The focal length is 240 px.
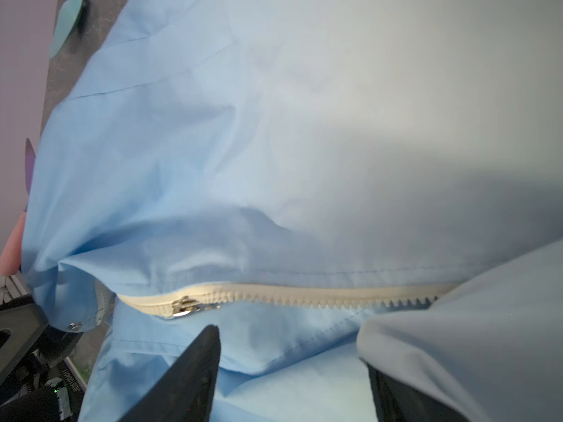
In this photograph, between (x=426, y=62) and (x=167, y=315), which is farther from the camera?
(x=167, y=315)

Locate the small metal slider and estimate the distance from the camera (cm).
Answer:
[185, 305], 13.4 cm

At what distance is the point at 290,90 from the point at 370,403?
0.129m

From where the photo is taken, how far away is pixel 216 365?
0.098m

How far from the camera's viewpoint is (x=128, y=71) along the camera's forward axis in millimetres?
179

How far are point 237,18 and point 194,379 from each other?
175mm

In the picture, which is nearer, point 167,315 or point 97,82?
point 167,315

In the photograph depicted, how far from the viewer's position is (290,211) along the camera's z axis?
13.0 centimetres

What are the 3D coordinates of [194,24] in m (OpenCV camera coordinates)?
(-0.058, -0.118, 0.159)

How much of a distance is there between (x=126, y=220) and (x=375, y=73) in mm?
186

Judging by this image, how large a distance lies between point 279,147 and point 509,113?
0.349 feet

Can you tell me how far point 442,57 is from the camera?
10.6 centimetres

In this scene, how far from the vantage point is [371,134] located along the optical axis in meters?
0.114

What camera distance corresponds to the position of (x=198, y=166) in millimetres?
158

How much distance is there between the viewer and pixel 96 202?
0.177 metres

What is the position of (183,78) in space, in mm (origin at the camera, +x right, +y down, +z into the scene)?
(-68, -86, 165)

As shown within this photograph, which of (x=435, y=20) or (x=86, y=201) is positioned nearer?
(x=435, y=20)

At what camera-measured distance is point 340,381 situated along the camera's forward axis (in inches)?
4.65
